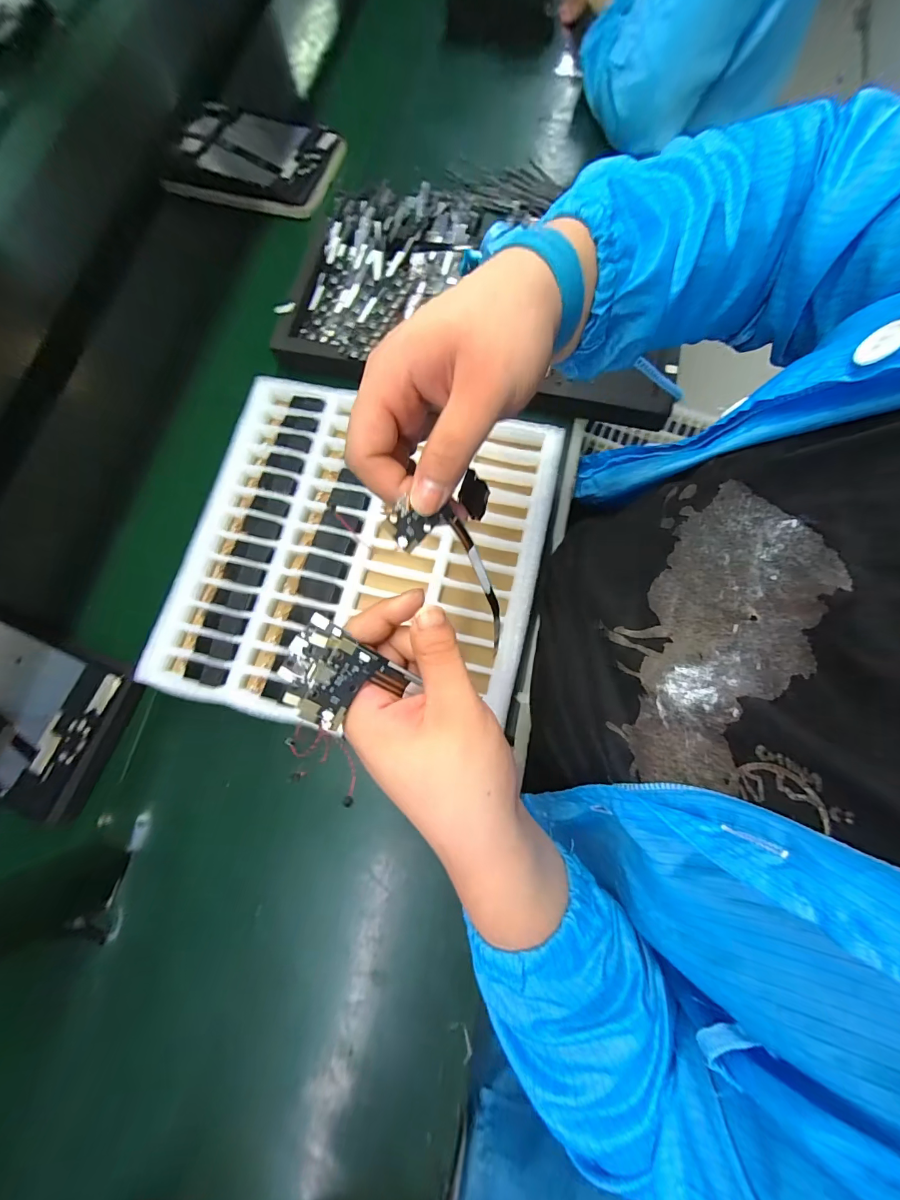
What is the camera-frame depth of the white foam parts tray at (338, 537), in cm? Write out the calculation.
Edge pixels: (194, 528), (534, 599)
True span parallel to the image plane ≈ 35.2 cm
Span in pixels = √((534 - 194)² + (599 - 528)²) = 347 px
Focal length ≈ 410 px
Depth = focal length × true span / span in pixels = 410 × 35.2 / 347 = 41.6 cm
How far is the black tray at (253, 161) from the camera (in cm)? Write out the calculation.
Edge pixels: (173, 143), (333, 179)
True span parallel to the image plane ≈ 24.5 cm
Span in pixels = √((333 - 173)² + (179 - 143)²) = 164 px
Depth = focal length × true span / span in pixels = 410 × 24.5 / 164 = 61.2 cm
